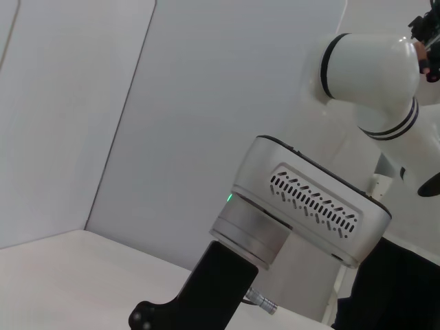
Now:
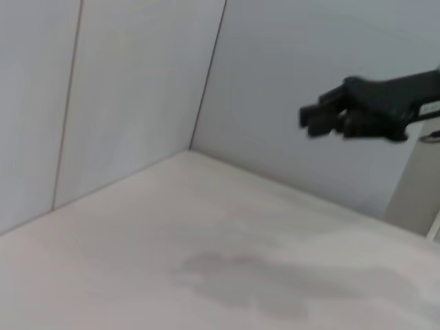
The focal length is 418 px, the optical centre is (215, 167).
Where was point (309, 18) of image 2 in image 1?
[187, 126]
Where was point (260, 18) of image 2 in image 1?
[149, 124]
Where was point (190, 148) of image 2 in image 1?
[84, 229]
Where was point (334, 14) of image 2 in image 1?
[205, 125]
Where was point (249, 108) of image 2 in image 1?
[140, 194]
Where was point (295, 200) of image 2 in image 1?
[173, 272]
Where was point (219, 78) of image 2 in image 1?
[115, 168]
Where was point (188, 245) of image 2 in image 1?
[61, 296]
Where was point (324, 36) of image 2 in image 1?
[199, 140]
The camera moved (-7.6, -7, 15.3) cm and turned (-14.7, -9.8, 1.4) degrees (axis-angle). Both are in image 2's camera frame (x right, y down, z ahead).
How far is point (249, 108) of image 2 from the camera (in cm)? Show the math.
Match in image 1: (140, 194)
Lens distortion: small
Corrected for the turn = (140, 194) rotated by (14.7, 9.8, -1.4) degrees = (211, 87)
Parallax in x = 211 - 249 = -38 px
Pixels from centre = 211 - 215 = -4 px
Depth = (focal length × move right - pixels from centre × move ahead) / parallax = (418 × (-7.6) - (-4) × 15.3) / (-38) = (-3176.8 - (-61.2)) / (-38) = -3115.6 / (-38) = 82.0 cm
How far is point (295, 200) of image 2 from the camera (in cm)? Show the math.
Match in image 1: (173, 272)
Lens distortion: small
Corrected for the turn = (173, 272) rotated by (14.7, 9.8, -1.4) degrees = (246, 162)
Parallax in x = 246 - 295 = -49 px
Pixels from centre = 246 - 215 = 31 px
Depth = (focal length × move right - pixels from centre × move ahead) / parallax = (418 × (-7.6) - 31 × 15.3) / (-49) = (-3176.8 - 474.3) / (-49) = -3651.1 / (-49) = 74.5 cm
